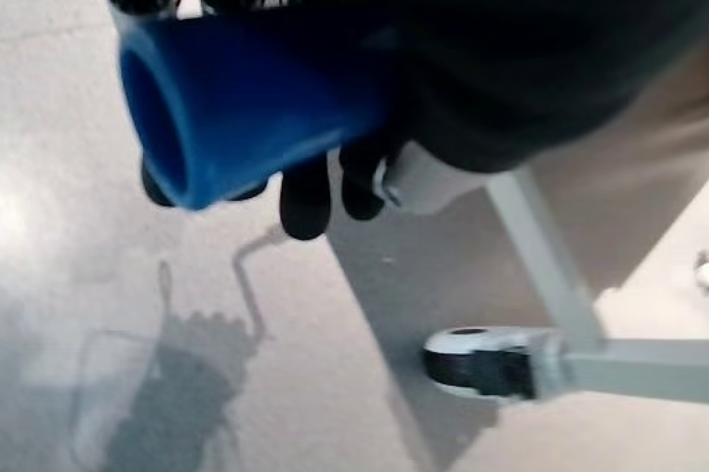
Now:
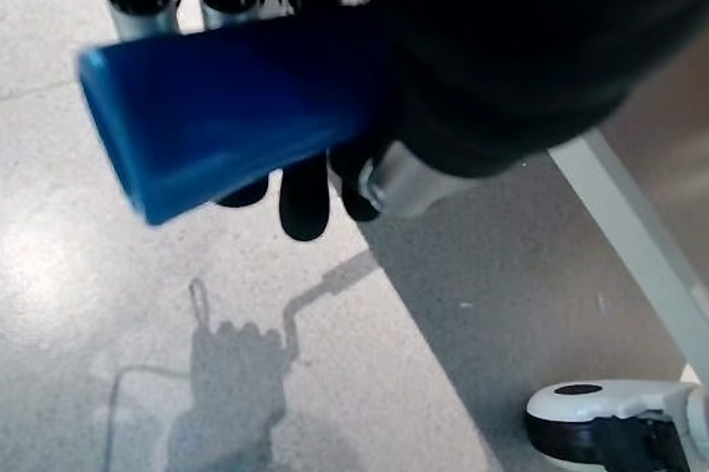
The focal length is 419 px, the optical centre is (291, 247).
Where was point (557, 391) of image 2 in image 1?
[451, 333]
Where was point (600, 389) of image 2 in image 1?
[484, 331]
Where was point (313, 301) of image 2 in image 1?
[257, 248]
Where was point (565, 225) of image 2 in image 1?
[482, 200]
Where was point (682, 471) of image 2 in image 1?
[532, 393]
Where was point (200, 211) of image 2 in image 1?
hidden
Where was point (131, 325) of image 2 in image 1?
[92, 254]
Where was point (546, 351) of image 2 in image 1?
[450, 302]
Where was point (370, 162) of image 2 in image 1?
on the gripper
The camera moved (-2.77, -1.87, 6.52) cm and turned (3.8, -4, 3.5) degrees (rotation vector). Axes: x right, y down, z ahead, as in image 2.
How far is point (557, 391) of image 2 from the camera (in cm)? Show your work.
Same point in image 1: (451, 333)
Lens distortion: small
With the camera's turn undone = (451, 333) rotated by (-3.8, 4, -3.5) degrees = (494, 354)
Parallax in x = 494 − 557 = -63 px
Pixels from centre = 494 − 291 = 203 px
Depth = (focal length × move right − pixels from centre × move ahead) / parallax = (419 × (-2.77) − 203 × 6.52) / (-63) = (-1160.63 − 1323.56) / (-63) = -2484.19 / (-63) = 39.4 cm
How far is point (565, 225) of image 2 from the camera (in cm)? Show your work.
Same point in image 1: (482, 200)
Lens distortion: small
With the camera's turn undone = (482, 200) rotated by (-3.8, 4, -3.5) degrees = (515, 214)
Parallax in x = 515 − 565 = -50 px
Pixels from centre = 515 − 291 = 224 px
Depth = (focal length × move right − pixels from centre × move ahead) / parallax = (419 × (-2.77) − 224 × 6.52) / (-50) = (-1160.63 − 1460.48) / (-50) = -2621.11 / (-50) = 52.4 cm
